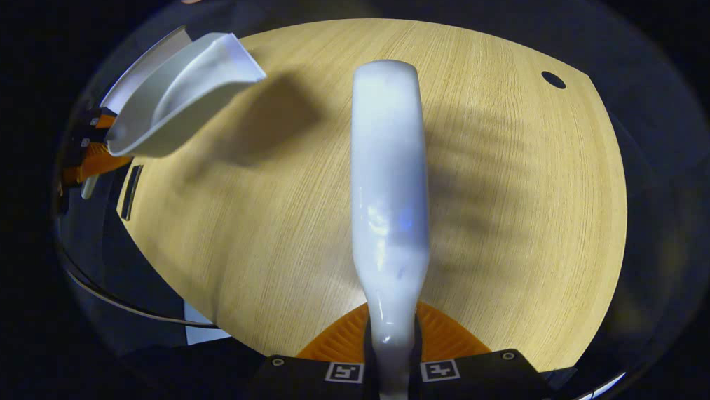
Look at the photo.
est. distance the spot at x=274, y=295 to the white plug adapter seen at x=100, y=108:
not found
